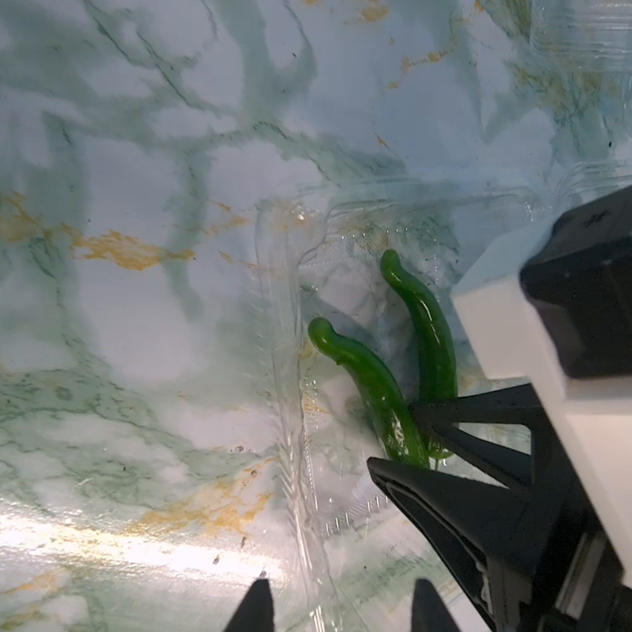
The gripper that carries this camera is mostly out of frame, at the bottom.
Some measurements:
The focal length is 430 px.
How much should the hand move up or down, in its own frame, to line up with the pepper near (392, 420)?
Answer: 0.033 m down
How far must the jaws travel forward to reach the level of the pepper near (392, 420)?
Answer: Roughly 0.115 m
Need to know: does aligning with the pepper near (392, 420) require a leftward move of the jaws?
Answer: No
